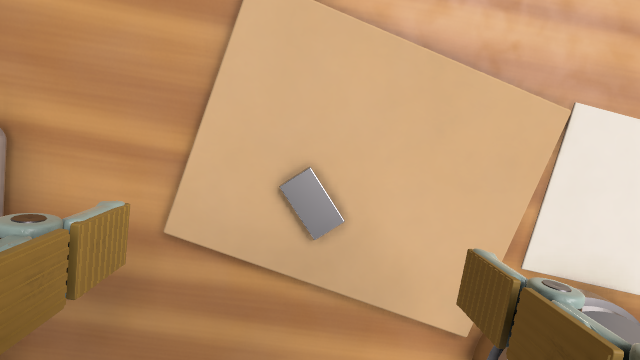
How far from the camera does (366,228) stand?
0.950 feet

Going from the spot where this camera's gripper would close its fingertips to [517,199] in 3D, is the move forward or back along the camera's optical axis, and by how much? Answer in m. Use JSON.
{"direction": "forward", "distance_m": 0.097}

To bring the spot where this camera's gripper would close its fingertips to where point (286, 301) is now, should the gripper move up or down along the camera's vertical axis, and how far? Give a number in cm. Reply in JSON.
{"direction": "down", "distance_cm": 6.0}

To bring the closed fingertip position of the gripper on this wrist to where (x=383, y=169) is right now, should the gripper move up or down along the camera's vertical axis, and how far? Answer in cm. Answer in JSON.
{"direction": "up", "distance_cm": 4.8}

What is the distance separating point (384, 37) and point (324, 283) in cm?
19.2

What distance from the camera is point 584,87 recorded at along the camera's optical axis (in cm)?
29.1

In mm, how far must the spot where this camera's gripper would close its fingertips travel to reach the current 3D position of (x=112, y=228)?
91

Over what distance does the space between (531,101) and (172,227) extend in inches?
11.38

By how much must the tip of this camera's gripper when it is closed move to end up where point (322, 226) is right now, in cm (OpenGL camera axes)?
(1.2, 0.5, -8.5)

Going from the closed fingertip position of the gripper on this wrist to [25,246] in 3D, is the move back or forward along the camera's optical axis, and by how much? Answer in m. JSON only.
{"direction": "back", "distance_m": 0.077}

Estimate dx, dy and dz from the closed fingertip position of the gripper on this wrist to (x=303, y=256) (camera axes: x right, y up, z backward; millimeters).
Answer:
(-3, -20, -94)

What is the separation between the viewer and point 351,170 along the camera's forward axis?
0.28 m

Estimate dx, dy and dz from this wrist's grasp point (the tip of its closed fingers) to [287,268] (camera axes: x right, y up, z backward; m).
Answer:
(-0.015, -0.030, -0.095)

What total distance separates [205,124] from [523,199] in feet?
0.83

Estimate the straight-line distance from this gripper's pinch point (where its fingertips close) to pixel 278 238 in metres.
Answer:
0.09

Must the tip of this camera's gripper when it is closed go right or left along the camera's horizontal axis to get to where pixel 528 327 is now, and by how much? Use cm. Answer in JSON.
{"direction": "right", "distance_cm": 9.1}

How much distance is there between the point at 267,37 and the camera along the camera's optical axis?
0.27 m

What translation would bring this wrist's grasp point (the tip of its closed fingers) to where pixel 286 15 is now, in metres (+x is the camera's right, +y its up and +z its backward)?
(-0.013, 0.157, -0.068)

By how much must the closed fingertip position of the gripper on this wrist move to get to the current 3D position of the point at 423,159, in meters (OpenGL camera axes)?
(0.090, 0.055, -0.088)

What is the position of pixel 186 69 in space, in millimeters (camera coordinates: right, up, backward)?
(-98, 81, -274)
